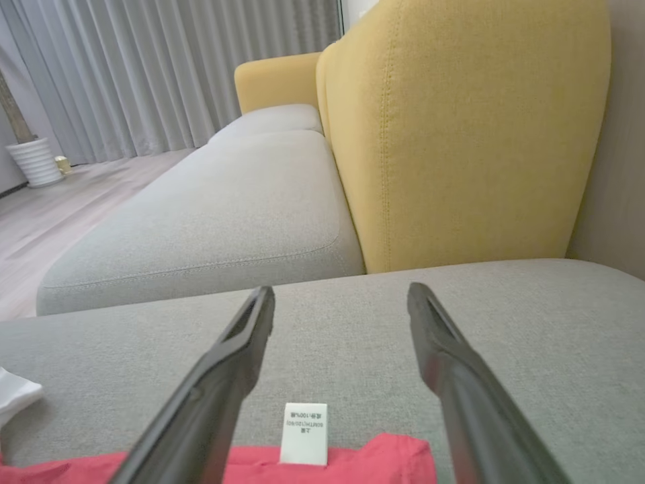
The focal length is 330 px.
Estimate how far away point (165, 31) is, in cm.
292.9
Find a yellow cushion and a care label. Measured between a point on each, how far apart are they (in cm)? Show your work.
Yellow cushion: pixel (463, 134), depth ≈ 38.7 cm
Care label: pixel (304, 423), depth ≈ 19.7 cm
Gap across the image ≈ 30.3 cm
Depth gap = 38.7 - 19.7 = 19.0 cm
Total distance = √(gap across the image² + depth gap²) = √(30.3² + 19.0²) = 35.8 cm
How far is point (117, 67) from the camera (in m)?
3.038
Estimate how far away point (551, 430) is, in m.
0.196
